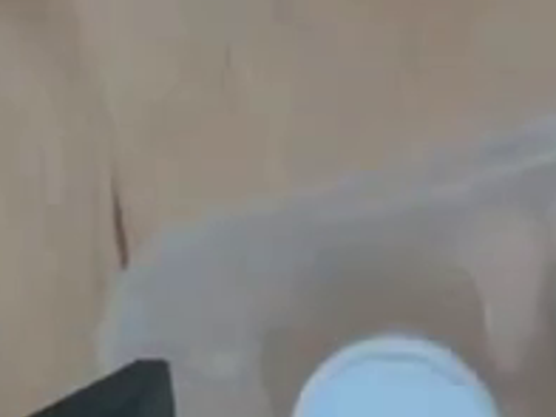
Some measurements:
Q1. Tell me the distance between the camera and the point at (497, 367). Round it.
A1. Approximately 8 inches

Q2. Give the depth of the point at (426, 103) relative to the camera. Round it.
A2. Approximately 9 inches

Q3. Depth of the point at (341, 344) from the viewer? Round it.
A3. Approximately 9 inches

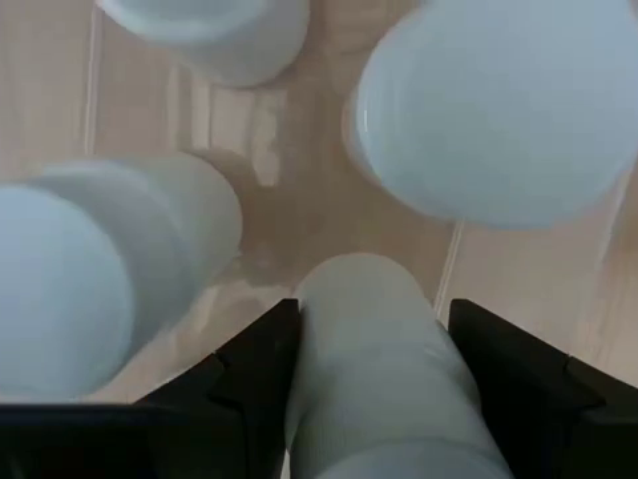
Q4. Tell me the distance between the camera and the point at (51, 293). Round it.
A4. Approximately 3 inches

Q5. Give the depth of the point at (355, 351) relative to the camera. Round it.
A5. Approximately 3 inches

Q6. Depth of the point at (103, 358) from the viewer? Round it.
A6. Approximately 3 inches

